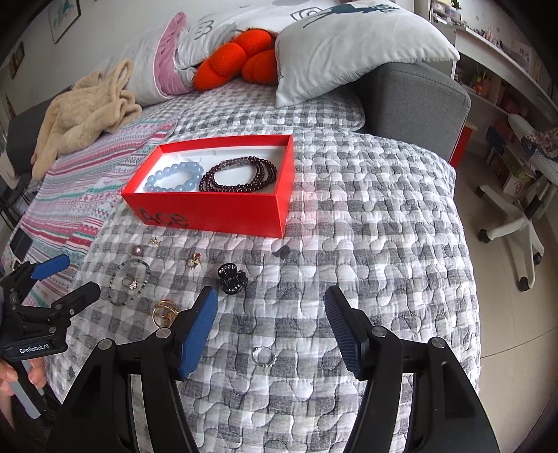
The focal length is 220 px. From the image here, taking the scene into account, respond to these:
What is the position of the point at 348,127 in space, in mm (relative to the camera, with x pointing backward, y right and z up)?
(-357, 146, 208)

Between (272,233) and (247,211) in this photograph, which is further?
(272,233)

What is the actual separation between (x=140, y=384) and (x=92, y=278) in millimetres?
153

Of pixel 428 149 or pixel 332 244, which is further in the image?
pixel 428 149

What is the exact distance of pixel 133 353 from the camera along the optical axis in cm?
6.1

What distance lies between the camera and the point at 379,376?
5.1 cm

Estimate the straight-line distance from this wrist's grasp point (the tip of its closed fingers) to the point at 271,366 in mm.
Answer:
61

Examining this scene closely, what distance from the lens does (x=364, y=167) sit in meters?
0.251

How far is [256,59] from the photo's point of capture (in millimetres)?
508

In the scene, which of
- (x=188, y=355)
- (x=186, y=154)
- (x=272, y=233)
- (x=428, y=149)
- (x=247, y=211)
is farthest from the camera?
(x=428, y=149)

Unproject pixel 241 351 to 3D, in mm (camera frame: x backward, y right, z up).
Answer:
(-147, -24, -89)

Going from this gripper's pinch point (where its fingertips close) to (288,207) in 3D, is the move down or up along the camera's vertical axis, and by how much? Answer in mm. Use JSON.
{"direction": "up", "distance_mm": 66}

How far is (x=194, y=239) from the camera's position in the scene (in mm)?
219

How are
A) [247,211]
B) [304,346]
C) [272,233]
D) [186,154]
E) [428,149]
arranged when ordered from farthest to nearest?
[428,149] → [186,154] → [272,233] → [247,211] → [304,346]

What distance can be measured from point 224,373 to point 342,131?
0.370 meters

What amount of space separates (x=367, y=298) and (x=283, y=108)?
414 millimetres

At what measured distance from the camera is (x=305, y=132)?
31.8cm

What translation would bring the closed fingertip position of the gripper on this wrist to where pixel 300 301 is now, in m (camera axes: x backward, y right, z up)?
(-0.038, 0.021, -0.017)

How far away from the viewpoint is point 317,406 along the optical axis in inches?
4.48

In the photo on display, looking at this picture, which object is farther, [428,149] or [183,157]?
[428,149]

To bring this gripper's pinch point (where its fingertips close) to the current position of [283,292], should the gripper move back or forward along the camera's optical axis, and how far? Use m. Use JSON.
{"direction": "forward", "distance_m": 0.044}

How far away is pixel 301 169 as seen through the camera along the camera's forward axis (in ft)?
0.855

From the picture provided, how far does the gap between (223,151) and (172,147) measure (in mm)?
79

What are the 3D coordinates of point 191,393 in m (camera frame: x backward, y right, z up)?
(-0.126, -0.064, -0.125)

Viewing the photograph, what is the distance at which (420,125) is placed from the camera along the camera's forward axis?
0.281 m

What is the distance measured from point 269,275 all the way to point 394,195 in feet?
0.563

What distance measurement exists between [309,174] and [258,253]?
0.124 m
